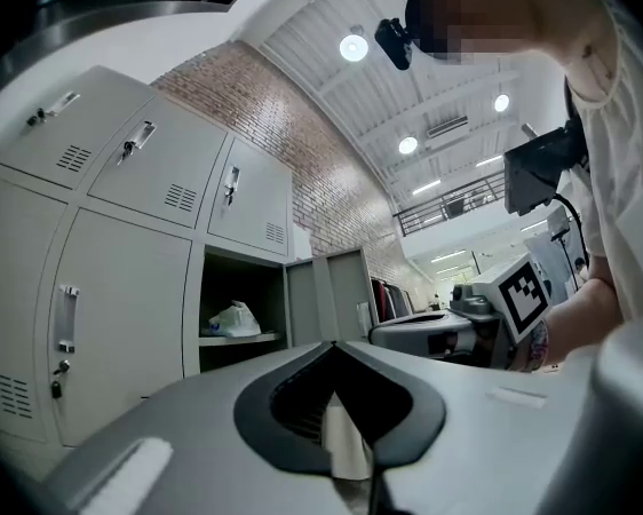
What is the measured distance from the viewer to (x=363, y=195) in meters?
3.120

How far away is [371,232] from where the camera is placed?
2.736 metres

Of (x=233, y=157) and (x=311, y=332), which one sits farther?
(x=233, y=157)

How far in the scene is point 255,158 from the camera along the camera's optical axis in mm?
589

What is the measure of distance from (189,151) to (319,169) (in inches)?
72.37

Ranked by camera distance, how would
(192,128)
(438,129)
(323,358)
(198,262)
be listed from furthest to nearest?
(438,129)
(192,128)
(198,262)
(323,358)

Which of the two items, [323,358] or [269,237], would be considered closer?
[323,358]

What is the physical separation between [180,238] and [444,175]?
689.7cm

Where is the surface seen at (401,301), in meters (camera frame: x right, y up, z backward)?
(0.648, -0.360, -1.300)

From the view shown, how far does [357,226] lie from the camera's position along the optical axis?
236.0 cm

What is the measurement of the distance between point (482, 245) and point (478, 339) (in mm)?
5172

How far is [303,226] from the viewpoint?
55.10 inches

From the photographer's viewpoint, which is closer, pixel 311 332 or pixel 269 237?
pixel 311 332

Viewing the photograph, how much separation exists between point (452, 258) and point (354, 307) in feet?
16.749

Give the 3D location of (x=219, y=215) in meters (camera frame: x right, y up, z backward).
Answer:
(-0.271, 0.111, -0.417)

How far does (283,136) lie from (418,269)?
15.033ft

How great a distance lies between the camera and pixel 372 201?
3504mm

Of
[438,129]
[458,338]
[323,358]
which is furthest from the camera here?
[438,129]

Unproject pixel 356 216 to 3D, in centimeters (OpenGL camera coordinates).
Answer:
(50.6, 59.7, -245.2)

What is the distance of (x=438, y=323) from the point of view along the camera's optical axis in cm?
14.3

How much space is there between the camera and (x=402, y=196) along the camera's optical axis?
544.7 cm

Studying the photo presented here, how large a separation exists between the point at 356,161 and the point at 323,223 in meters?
2.942

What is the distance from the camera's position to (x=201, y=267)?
34.6 centimetres
